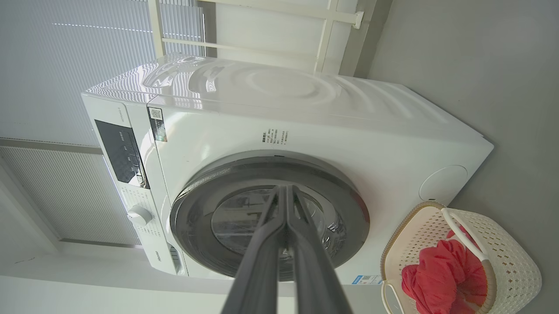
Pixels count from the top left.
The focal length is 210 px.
**Question:** How far is the round white knob from where the picture was taken? Round it. Use a full sentence.
**Answer:** The z-distance from the camera to the round white knob is 52 cm.

**Question:** Longest visible extent of the dark control panel? Round it. Use a full sentence.
**Answer:** In the real world, the longest dimension of the dark control panel is about 14 cm.

**Question:** From this vantage point, how far off is the dark control panel? Round it. Use a full sentence.
**Answer:** The z-distance from the camera to the dark control panel is 43 cm.

